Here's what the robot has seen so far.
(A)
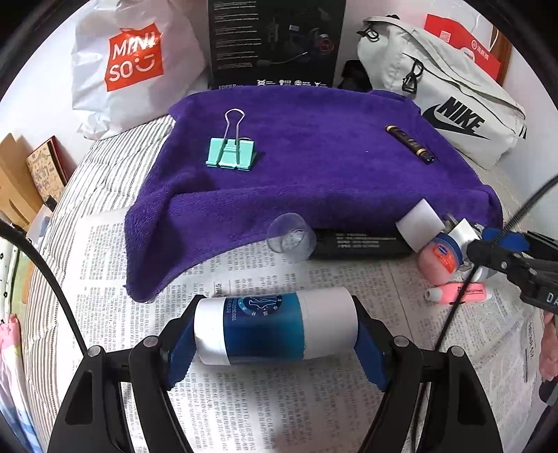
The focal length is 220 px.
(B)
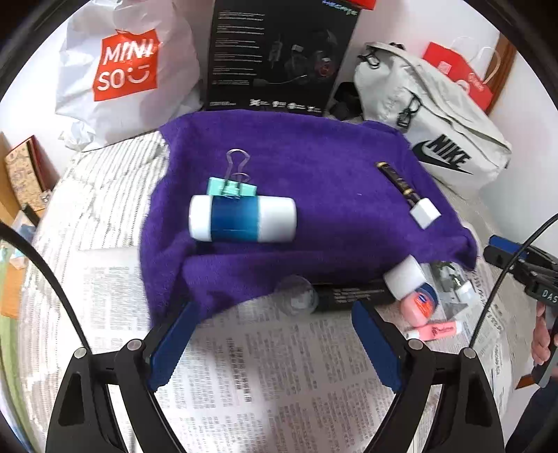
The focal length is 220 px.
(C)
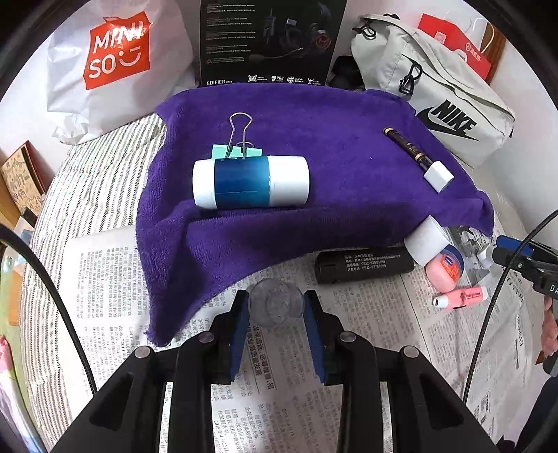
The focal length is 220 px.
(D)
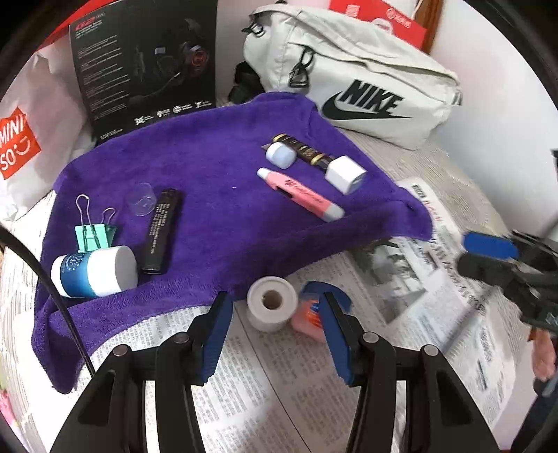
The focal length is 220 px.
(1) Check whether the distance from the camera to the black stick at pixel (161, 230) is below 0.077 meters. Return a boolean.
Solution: false
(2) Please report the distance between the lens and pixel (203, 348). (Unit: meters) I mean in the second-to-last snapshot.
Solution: 0.069
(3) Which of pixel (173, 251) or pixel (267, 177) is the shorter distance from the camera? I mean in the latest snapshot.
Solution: pixel (173, 251)
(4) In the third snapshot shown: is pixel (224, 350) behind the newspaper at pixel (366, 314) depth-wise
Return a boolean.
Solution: false
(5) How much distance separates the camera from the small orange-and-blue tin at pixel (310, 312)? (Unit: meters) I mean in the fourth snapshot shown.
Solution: 0.127
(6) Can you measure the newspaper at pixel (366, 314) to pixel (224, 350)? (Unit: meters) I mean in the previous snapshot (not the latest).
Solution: 0.100
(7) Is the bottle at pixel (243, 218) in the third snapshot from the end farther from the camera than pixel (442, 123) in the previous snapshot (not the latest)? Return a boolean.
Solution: false
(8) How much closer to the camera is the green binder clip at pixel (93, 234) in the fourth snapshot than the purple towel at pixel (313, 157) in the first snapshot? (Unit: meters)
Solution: 0.058
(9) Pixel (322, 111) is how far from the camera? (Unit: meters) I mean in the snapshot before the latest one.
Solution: 0.240
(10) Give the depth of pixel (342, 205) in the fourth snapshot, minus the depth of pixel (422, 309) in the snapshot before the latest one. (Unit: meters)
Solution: 0.063
